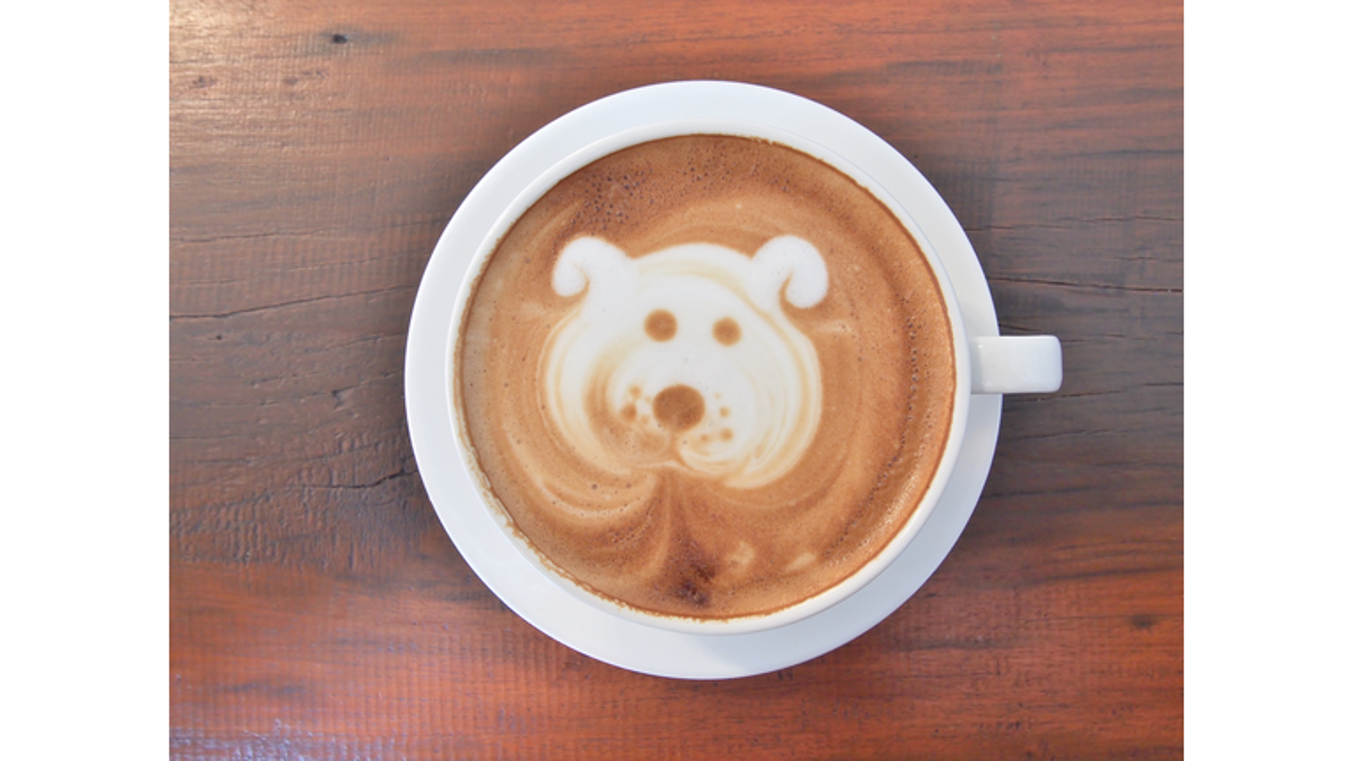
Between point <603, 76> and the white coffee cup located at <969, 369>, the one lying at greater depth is point <603, 76>.
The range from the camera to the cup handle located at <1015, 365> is 20 cm.
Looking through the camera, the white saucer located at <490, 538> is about 23 cm away.
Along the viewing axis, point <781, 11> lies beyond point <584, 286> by 4 cm.
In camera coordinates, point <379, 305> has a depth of 25 cm.
